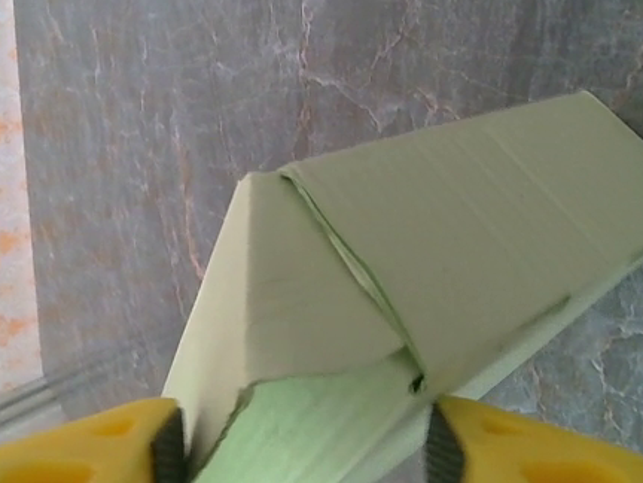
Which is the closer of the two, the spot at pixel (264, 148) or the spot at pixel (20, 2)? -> The spot at pixel (264, 148).
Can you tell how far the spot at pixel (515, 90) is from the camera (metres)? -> 0.16 meters.
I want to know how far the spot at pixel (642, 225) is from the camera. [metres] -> 0.12 meters.
